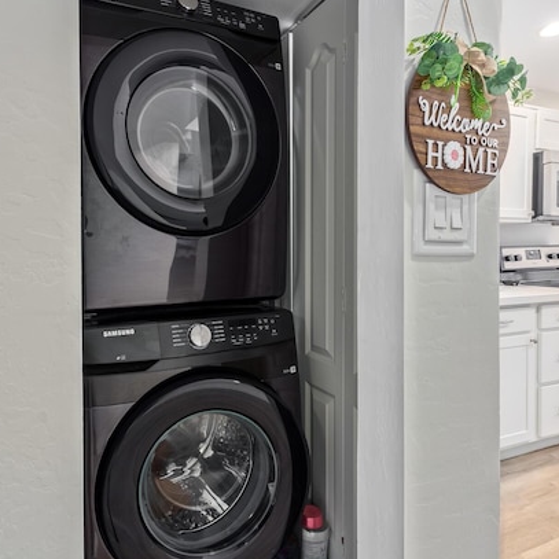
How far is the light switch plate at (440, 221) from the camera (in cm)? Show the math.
Edge pixels: (421, 177), (421, 256)
Actual span ≈ 17.9 cm
Apparent span = 256 - 177 = 79 px
Focal length ≈ 480 px
Depth = focal length × actual span / apparent span = 480 × 17.9 / 79 = 108.8 cm
